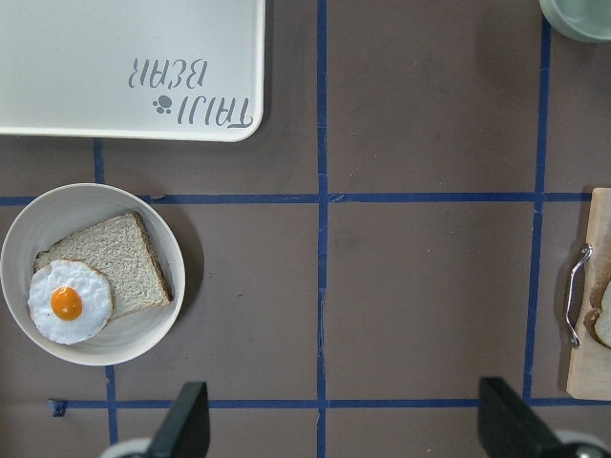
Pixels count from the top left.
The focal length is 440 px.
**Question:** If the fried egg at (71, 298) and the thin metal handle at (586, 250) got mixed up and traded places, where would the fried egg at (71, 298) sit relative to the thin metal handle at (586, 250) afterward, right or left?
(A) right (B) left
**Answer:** A

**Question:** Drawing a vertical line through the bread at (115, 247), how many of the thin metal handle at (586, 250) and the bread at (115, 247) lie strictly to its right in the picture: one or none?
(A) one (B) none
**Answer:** A

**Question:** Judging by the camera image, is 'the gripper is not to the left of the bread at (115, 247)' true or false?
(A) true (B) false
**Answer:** A

